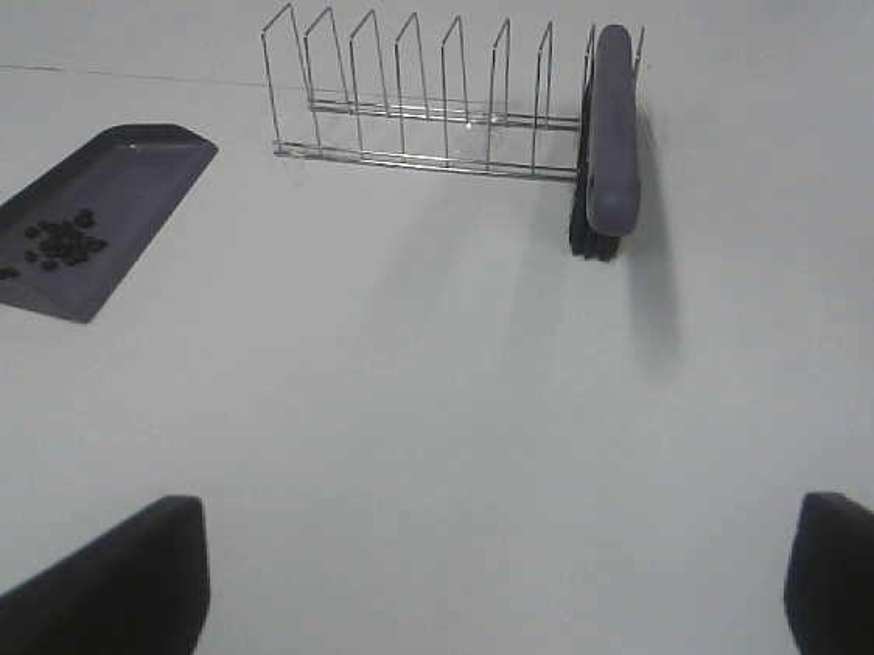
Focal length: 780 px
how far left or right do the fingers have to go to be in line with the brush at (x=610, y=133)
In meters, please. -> Right 0.073 meters.
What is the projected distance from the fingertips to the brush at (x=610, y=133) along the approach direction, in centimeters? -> Around 36.5 centimeters.
